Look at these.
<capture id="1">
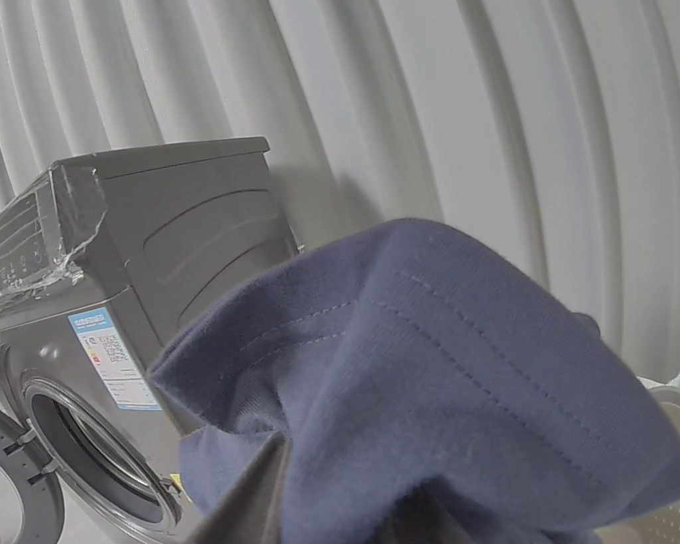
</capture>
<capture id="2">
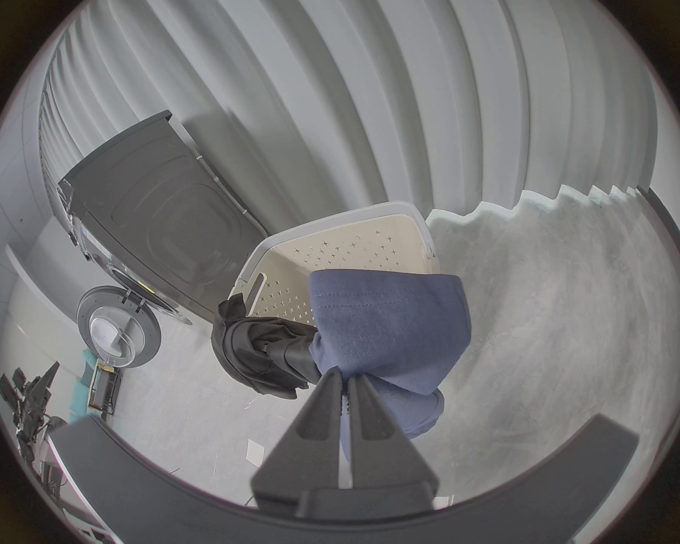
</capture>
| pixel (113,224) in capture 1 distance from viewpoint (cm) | 26.8 |
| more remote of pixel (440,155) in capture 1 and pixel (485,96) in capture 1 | pixel (440,155) in capture 1 |
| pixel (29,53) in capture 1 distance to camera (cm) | 73.2 |
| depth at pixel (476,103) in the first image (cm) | 58.4 |
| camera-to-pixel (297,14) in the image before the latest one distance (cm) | 60.6 |
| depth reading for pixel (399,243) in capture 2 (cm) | 36.3 |
